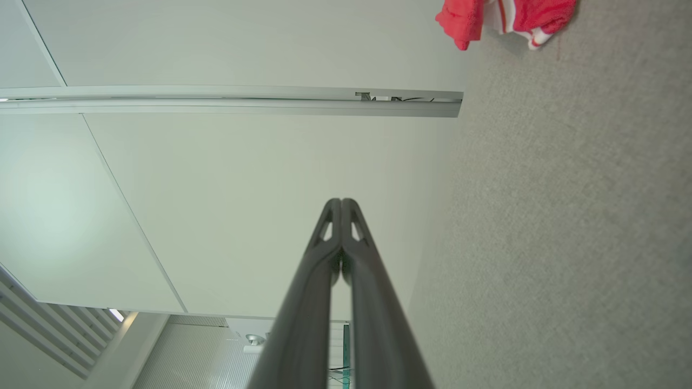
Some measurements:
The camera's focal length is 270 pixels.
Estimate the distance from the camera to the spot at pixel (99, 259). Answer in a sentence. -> I'd estimate 1065 millimetres.
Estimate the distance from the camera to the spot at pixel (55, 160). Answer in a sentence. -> I'd estimate 801 millimetres.
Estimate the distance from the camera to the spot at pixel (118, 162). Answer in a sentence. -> I'd estimate 806 millimetres.
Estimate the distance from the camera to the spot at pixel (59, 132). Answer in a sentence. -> I'd estimate 749 millimetres.
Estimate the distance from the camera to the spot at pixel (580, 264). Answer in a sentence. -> I'd estimate 157 millimetres.
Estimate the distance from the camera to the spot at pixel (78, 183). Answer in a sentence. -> I'd estimate 850 millimetres.
